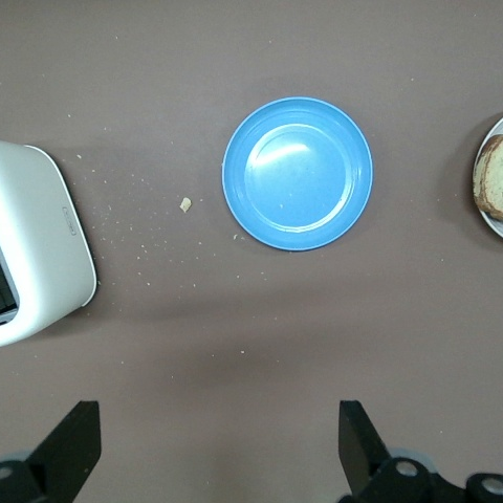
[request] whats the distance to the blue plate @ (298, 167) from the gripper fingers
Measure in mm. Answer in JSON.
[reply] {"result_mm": 428}
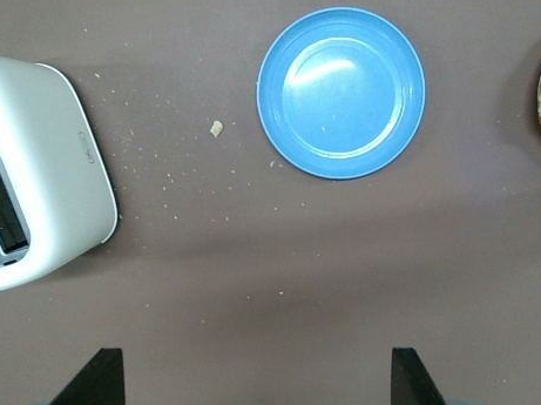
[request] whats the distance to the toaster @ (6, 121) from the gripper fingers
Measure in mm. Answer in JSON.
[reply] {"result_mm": 360}
